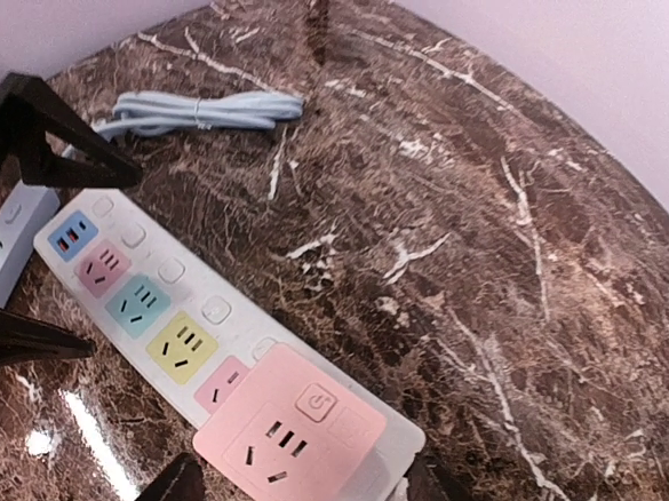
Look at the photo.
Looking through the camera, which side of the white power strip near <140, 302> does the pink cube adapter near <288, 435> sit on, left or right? right
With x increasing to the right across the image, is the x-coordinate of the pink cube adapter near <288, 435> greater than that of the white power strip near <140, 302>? yes
